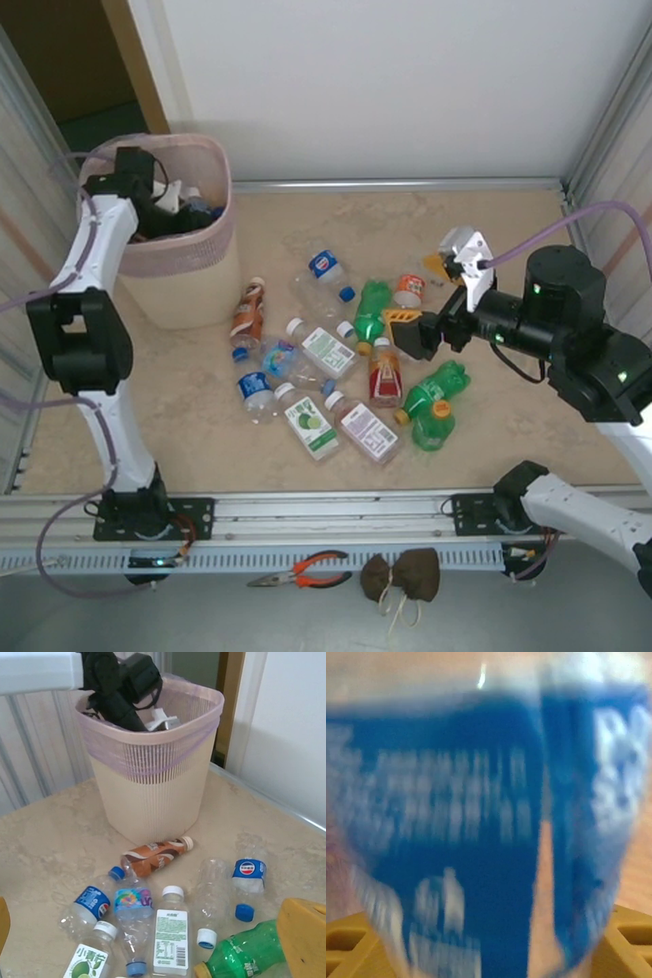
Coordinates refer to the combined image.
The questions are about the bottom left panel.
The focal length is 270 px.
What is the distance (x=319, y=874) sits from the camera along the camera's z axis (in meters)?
0.578

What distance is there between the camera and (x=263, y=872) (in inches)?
20.40

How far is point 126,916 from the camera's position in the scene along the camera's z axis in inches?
18.18

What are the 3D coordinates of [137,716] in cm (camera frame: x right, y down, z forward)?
(-4.7, -17.5, 47.0)

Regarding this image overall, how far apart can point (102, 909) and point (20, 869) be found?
0.808 feet

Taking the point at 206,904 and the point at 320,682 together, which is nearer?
the point at 206,904

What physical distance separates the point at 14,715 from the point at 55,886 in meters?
0.455

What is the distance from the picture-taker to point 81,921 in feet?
1.472

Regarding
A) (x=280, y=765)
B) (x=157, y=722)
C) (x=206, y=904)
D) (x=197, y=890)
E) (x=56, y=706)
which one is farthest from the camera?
(x=280, y=765)

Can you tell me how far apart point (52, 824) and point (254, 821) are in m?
0.522

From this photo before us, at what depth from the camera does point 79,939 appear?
0.453m

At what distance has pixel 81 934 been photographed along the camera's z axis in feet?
1.472

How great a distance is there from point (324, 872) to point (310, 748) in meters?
0.310

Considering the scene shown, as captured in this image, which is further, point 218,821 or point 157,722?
point 218,821

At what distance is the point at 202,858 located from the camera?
0.609 meters

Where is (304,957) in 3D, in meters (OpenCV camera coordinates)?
(0.042, 0.043, 0.084)

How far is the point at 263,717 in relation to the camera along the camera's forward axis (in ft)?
2.499
